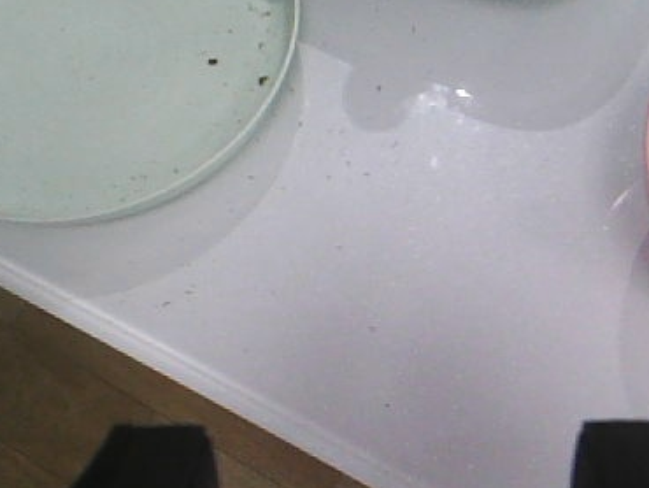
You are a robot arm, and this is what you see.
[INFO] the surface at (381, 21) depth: 38 centimeters
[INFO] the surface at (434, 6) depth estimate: 38 centimeters
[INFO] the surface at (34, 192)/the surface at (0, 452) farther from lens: The surface at (0, 452)
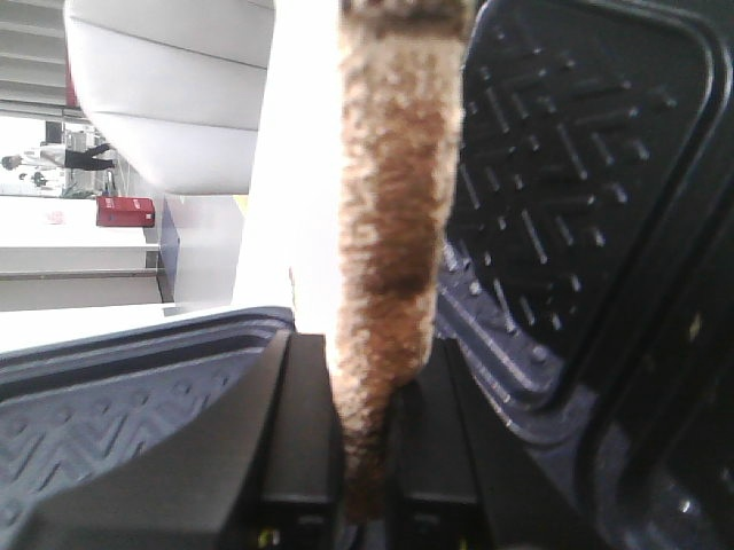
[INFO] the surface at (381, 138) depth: 7 centimeters
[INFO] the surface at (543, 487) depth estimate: 7 centimeters
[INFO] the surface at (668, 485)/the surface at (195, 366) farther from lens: The surface at (195, 366)
